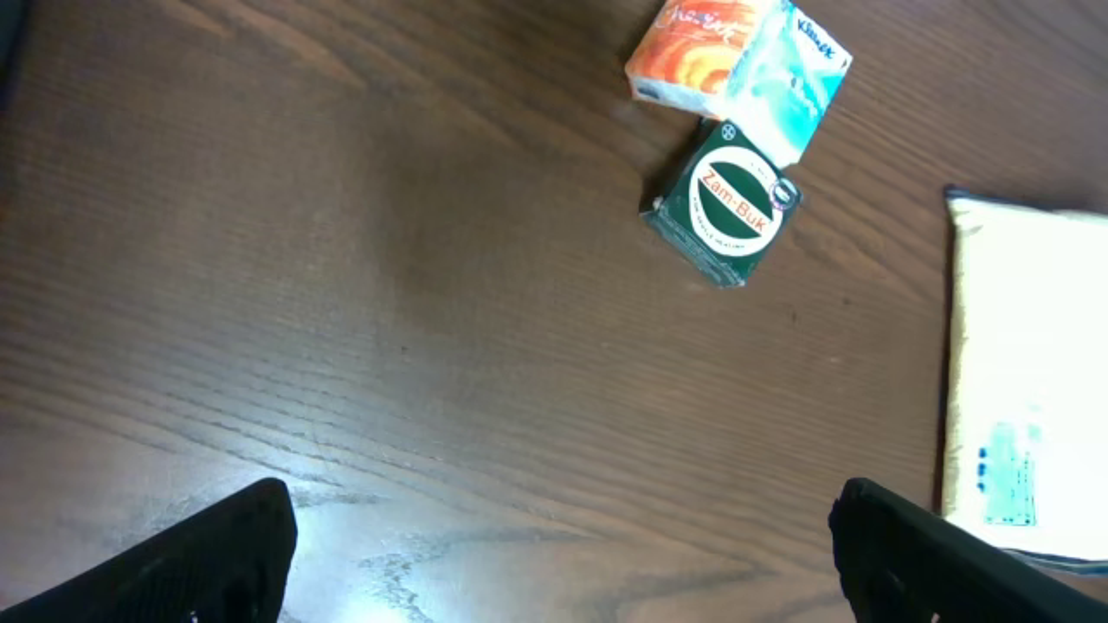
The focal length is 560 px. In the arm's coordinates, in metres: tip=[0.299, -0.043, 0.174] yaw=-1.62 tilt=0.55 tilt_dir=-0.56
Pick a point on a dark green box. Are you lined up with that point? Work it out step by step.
Dark green box: at (721, 215)
Going straight down, the gripper lands at: (444, 388)
Error right in the image ≈ 0.134 m
Error up in the image ≈ 0.088 m
Image right, in the arm's axes = (cos(yaw), sin(yaw)) = (cos(-1.62), sin(-1.62)) = (-0.049, -0.999)
Image up, in the arm's axes = (-sin(yaw), cos(yaw)) = (0.999, -0.049)
Move = error right × image right + error up × image up = 0.134 × (-0.049, -0.999) + 0.088 × (0.999, -0.049) = (0.081, -0.138) m
Target = tip + move = (0.299, -0.043) + (0.081, -0.138) = (0.380, -0.181) m
Length of the move = √(0.081² + (-0.138)²) = 0.160 m
Lined up (within 0.02 m)? 0.160 ≥ 0.02, so no
